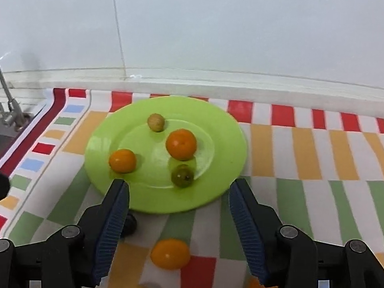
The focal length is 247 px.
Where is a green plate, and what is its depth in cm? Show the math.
Location: (224, 159)
Opposite edges: (84, 155), (247, 155)
Size in the image = 247 - 84 = 163 px
Physical size ≈ 21.8 cm
Depth = focal length * physical size / size in the image = 247 * 21.8 / 163 = 33.0 cm
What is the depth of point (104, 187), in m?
0.278
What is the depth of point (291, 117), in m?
0.384
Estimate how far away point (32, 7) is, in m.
0.373
